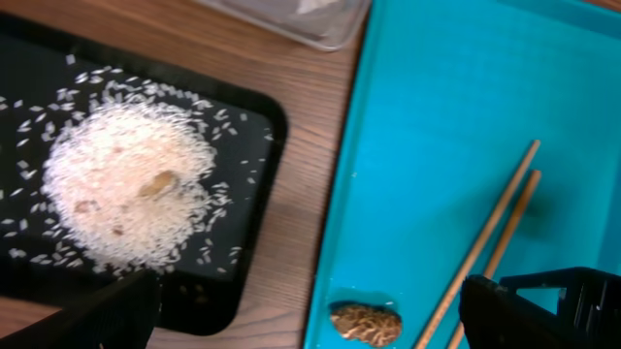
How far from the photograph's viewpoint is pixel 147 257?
0.26 m

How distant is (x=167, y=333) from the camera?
267 mm

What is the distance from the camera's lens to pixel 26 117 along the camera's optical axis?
0.792 ft

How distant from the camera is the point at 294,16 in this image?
26.0 centimetres

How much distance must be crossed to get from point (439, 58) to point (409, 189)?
122 millimetres

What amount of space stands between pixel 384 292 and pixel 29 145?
318 mm

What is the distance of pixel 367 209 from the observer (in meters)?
0.28

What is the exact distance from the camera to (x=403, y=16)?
0.28m

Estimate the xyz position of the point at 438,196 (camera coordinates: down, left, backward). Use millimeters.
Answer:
(19, -118, -293)

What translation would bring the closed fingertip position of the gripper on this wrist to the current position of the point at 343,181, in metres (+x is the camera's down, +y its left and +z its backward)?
(-0.028, -0.029, -0.178)

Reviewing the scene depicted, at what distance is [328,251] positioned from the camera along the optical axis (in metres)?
0.27

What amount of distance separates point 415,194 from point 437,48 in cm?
13.4

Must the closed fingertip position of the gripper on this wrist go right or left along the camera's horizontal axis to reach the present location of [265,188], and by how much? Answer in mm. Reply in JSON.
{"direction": "left", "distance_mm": 37}

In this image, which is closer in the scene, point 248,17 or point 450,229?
point 248,17

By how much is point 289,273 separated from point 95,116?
0.20 m

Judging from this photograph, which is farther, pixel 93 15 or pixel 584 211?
pixel 584 211

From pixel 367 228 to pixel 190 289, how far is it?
0.16m

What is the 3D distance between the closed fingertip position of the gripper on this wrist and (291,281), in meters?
0.20

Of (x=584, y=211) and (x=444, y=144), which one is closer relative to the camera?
(x=444, y=144)

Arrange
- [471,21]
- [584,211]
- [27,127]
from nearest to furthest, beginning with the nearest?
1. [27,127]
2. [471,21]
3. [584,211]

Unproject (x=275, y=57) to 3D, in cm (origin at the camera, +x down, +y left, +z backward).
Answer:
(-10.1, 3.1, -27.0)

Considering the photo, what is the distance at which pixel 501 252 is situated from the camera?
30.2cm

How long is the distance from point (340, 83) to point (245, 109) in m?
0.09

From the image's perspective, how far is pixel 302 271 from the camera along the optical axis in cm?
28.1

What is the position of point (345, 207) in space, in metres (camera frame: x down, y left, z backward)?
(0.029, -0.031, -0.281)

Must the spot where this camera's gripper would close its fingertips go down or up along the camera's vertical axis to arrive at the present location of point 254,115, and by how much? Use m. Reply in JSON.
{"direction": "up", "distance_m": 0.084}

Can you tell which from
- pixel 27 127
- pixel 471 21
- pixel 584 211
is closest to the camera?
pixel 27 127
